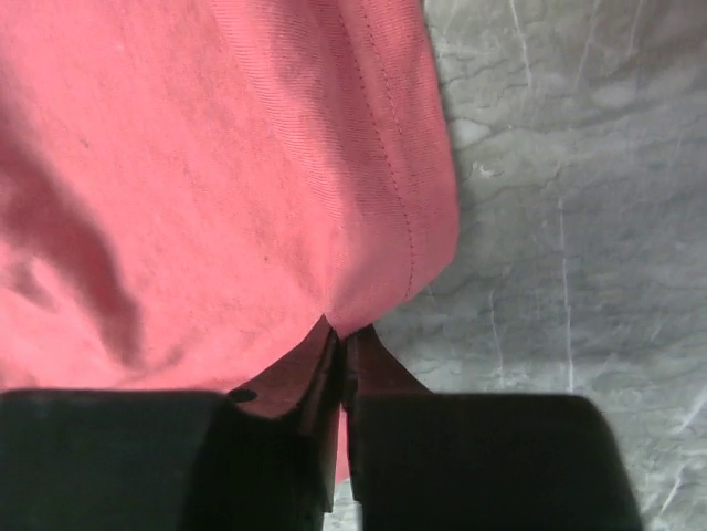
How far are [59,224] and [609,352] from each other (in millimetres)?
198

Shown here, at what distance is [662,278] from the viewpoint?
128 millimetres

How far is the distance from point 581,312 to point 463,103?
2.96 inches

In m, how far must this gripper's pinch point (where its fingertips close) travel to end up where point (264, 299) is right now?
0.030

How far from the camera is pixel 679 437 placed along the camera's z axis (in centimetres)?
15.1

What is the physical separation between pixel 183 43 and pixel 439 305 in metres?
0.110

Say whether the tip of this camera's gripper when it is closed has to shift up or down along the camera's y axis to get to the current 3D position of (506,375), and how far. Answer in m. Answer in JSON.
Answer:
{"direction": "down", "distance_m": 0.021}

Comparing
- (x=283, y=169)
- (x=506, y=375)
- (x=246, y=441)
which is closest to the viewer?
(x=246, y=441)

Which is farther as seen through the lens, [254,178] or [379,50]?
[254,178]

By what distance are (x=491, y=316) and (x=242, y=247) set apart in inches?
3.40

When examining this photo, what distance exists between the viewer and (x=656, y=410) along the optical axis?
148 millimetres

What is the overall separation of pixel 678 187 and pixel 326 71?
100 millimetres

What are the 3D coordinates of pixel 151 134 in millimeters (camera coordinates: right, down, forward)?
(-67, -41, 136)

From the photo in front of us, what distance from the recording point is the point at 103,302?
0.548ft

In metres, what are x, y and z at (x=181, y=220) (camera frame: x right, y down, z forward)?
(-0.062, -0.015, 0.148)

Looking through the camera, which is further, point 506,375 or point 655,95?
point 506,375

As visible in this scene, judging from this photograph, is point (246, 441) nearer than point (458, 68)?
Yes

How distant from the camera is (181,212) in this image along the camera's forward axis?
147 mm

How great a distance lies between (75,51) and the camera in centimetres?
12.9

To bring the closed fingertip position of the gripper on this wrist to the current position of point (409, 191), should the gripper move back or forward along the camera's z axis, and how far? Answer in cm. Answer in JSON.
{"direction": "back", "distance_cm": 2.5}

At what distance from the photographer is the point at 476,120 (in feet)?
0.387

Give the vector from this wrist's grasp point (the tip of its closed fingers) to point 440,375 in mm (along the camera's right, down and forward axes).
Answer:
(33, 22, 8)

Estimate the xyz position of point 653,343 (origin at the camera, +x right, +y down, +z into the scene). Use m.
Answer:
(0.093, 0.026, 0.137)

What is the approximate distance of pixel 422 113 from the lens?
0.386ft

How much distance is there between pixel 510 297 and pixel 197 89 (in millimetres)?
115

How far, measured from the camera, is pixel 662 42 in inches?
4.06

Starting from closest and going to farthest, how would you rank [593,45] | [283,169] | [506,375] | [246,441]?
[246,441] < [593,45] < [283,169] < [506,375]
